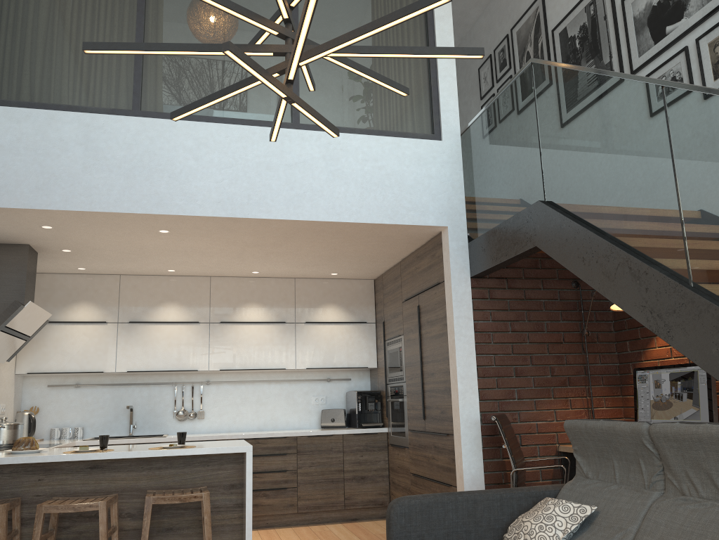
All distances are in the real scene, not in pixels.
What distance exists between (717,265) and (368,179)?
265 centimetres

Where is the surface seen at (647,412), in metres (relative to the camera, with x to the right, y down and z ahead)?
(1.99, 0.98, 4.30)

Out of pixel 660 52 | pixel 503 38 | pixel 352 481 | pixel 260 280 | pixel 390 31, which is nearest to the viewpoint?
pixel 660 52

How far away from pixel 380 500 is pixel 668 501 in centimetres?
389

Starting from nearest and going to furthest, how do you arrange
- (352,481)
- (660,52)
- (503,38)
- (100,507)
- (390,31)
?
(100,507) → (660,52) → (390,31) → (352,481) → (503,38)

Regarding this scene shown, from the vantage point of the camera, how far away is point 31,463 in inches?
155

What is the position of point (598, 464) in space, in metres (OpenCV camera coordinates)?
(1.16, 0.94, 3.01)

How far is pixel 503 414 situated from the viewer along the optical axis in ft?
14.5

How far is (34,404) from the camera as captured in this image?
19.5ft

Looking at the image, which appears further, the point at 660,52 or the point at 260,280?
the point at 260,280

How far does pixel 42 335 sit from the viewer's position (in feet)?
19.1

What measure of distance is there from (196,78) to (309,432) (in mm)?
3342

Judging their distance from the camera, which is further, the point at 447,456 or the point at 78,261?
the point at 78,261

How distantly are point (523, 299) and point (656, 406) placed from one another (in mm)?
1177

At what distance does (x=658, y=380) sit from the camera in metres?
4.23

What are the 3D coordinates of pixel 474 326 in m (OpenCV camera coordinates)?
(0.86, 0.42, 4.65)

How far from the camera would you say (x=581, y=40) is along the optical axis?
5419 millimetres

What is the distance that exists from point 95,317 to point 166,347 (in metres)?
0.72

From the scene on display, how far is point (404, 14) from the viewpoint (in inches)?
64.0

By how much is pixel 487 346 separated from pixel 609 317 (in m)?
1.10

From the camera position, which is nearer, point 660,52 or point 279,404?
point 660,52

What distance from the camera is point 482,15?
24.3 ft

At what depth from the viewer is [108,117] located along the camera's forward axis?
430 cm
